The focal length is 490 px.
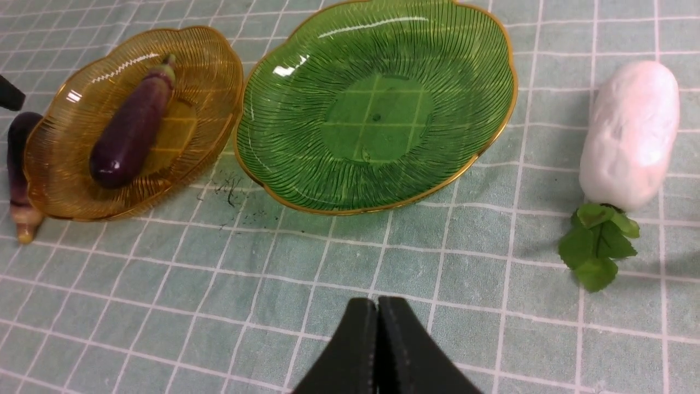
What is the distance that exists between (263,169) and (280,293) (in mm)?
113

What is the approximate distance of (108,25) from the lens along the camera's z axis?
2.279 feet

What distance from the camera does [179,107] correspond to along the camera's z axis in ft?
1.821

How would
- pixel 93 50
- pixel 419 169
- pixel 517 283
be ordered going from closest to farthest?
1. pixel 517 283
2. pixel 419 169
3. pixel 93 50

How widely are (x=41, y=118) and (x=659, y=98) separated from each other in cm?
62.3

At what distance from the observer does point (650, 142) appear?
321 mm

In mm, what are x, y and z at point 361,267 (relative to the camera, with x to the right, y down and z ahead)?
(1, 49, 392)

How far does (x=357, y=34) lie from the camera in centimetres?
49.6

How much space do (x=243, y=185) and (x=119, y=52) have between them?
25.0 centimetres

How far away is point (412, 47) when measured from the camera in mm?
486

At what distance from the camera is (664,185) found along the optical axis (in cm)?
35.4

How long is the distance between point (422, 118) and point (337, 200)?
4.30 inches

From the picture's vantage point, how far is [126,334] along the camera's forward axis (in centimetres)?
42.6

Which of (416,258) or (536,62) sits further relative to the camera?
(536,62)

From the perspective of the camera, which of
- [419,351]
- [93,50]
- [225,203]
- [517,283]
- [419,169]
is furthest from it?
[93,50]

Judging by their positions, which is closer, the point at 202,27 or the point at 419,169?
the point at 419,169

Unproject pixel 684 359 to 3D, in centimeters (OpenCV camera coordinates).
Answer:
(19.4, 9.2, 29.8)

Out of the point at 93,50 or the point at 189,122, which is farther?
the point at 93,50

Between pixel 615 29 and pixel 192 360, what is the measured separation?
0.453m

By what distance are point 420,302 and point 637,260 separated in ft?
0.487

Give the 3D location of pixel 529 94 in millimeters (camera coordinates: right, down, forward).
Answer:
(144, -95, 427)

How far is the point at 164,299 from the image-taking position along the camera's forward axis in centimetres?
43.3

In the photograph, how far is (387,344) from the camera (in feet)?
0.309
